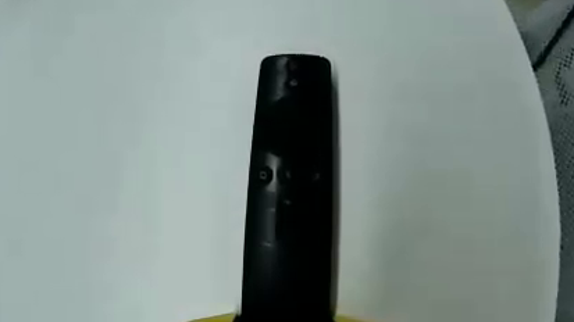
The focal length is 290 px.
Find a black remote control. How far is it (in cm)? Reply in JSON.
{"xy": [285, 321], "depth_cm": 10.9}
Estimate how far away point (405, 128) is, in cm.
15.3
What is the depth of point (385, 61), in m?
0.165
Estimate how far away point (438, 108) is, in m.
0.155
